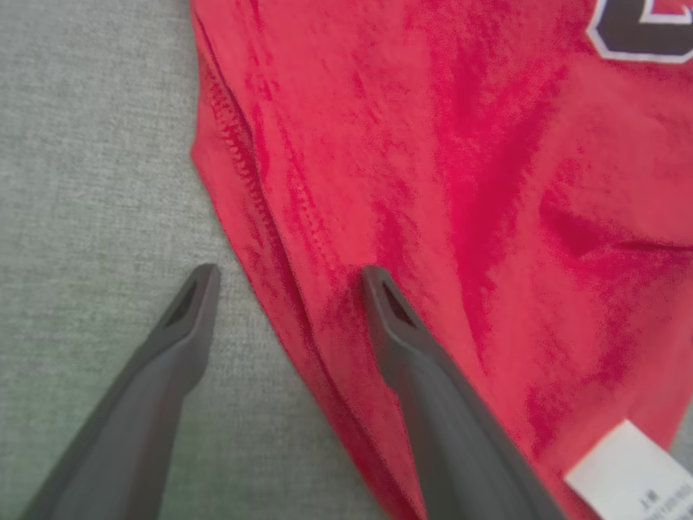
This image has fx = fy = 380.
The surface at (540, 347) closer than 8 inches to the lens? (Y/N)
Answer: Y
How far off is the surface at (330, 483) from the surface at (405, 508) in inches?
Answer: 0.8 inches
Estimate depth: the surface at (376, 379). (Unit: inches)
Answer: 4.1 inches
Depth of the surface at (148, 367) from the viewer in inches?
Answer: 2.6 inches
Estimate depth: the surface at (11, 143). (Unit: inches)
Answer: 3.6 inches
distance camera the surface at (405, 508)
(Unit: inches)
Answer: 4.0 inches
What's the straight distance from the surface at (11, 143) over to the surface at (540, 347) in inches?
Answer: 6.6 inches
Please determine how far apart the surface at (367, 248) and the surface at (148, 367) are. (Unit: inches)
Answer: 2.7 inches
